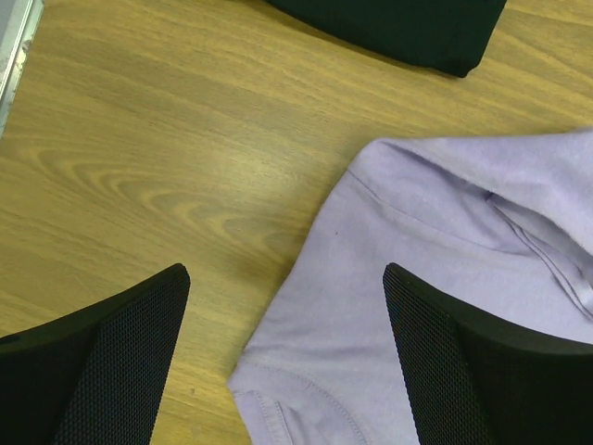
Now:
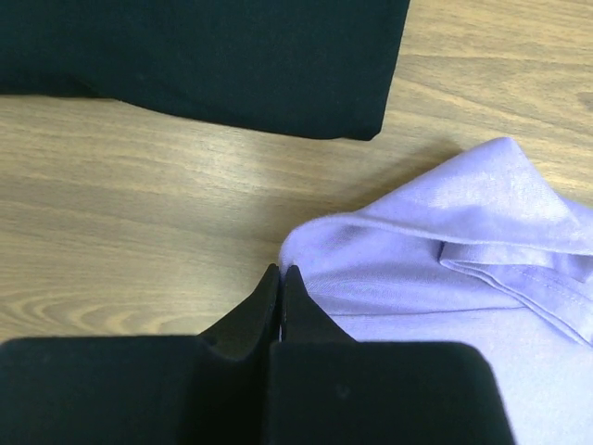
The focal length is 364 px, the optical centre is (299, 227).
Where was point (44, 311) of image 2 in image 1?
[119, 185]
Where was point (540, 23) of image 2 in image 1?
out of view
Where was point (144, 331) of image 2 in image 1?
[208, 224]
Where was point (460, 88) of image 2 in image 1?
[553, 48]
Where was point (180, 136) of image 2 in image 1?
[287, 44]
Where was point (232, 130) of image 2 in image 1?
[335, 47]
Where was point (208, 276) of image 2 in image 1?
[283, 182]
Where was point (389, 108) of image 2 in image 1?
[483, 55]
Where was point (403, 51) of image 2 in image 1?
[506, 5]
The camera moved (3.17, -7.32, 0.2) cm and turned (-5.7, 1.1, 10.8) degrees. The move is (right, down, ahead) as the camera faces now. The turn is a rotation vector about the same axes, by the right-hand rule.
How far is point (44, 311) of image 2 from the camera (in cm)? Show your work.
Same point in image 1: (119, 185)
Lens distortion: small
Without the rotation = (119, 185) rotated by (5.7, -1.1, -10.8) degrees = (100, 184)
Parallax in y = 184 - 311 = -127 px
Pixels from centre = 184 - 227 = -43 px
Depth = (focal length * move down - pixels from centre * move ahead) / parallax = (364 * (-7.32) - (-43) * 0.2) / (-127) = (-2664.48 - (-8.6)) / (-127) = -2655.88 / (-127) = 20.9 cm
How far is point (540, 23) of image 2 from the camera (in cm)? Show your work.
Same point in image 1: out of view, so can't triangulate
Estimated depth ~ 19.1 cm
